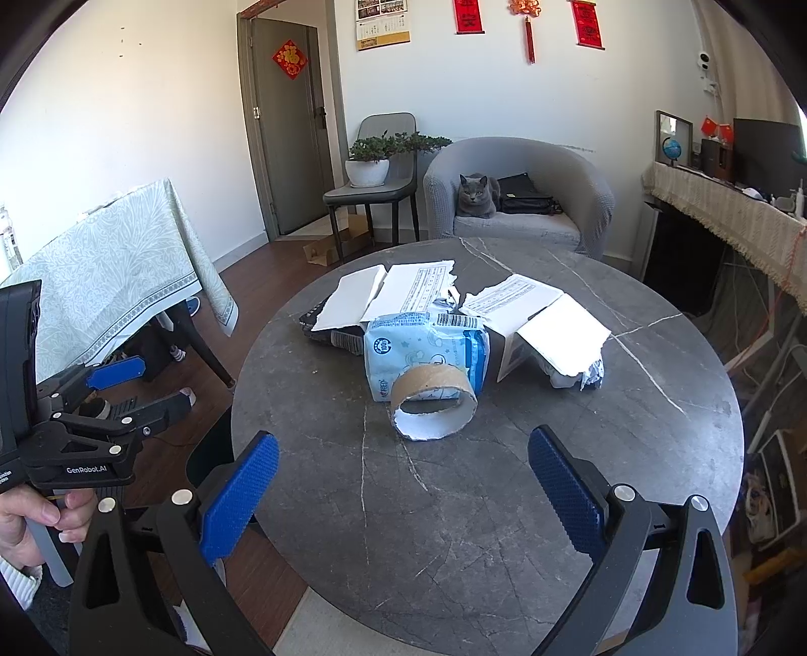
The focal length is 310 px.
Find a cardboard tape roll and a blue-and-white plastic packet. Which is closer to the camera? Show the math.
Cardboard tape roll: pixel (424, 379), depth ≈ 15.9 cm
Blue-and-white plastic packet: pixel (399, 342), depth ≈ 18.4 cm
Comparison: 15.9 < 18.4
Closer: cardboard tape roll
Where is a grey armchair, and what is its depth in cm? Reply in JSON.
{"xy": [559, 171], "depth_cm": 109.2}
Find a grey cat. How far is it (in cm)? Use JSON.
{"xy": [480, 192], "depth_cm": 97.2}
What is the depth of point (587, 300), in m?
0.295
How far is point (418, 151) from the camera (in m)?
1.422
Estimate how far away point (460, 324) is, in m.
0.186
